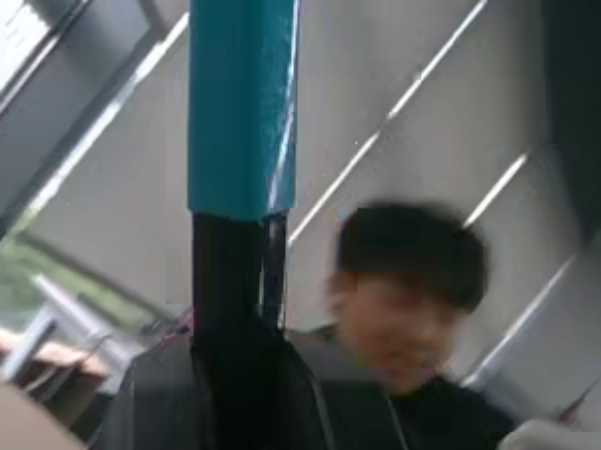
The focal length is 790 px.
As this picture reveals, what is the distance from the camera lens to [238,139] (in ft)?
0.28

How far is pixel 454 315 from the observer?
0.93m

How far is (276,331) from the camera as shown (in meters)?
0.09

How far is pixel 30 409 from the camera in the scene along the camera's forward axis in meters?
0.67

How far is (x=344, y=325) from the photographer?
938 millimetres

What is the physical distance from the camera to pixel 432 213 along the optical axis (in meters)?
0.94

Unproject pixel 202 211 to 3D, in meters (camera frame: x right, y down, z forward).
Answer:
(-0.011, -0.001, 0.087)

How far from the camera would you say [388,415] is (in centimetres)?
7.8

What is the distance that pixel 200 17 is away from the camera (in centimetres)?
8.5

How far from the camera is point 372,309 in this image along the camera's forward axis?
0.92 metres

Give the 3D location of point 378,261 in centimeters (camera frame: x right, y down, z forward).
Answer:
(8.4, 4.3, 92.0)
